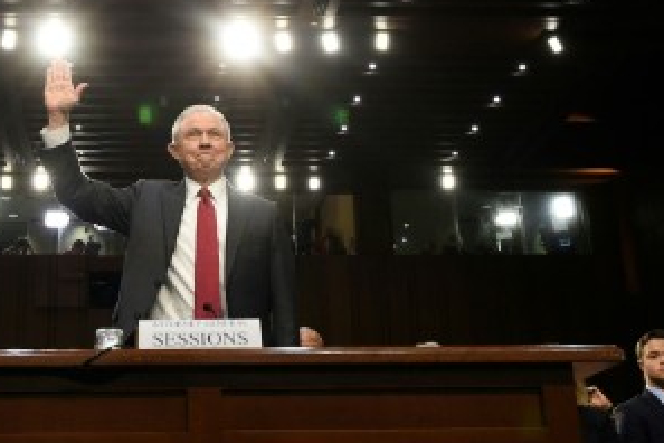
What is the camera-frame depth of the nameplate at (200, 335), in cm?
185.1
